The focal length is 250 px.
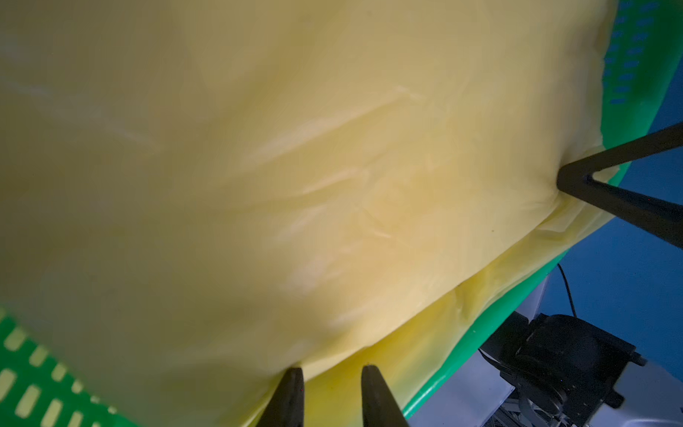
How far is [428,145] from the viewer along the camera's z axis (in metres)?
0.10

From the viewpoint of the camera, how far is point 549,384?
0.24 metres

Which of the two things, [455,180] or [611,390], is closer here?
[455,180]

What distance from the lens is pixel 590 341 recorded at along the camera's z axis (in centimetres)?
24.7

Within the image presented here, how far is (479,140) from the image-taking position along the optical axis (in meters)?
0.12

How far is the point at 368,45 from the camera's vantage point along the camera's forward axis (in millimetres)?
85

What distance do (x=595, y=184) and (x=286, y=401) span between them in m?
0.18

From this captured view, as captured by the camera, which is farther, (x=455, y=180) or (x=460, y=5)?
(x=455, y=180)

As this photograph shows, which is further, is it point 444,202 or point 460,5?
point 444,202

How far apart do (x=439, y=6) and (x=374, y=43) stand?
0.090ft

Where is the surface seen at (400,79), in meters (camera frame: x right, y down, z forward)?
(0.021, -0.045, 0.091)

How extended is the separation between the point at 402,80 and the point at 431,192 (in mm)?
45

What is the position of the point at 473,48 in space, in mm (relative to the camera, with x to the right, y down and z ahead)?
(53, -62, 102)

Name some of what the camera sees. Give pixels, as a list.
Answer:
- basket (28,392)
- yellow raincoat (291,160)

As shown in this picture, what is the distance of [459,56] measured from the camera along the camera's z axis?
0.10m

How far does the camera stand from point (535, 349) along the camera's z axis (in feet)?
0.84

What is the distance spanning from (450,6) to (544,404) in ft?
1.10

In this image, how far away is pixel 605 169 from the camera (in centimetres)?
12.7
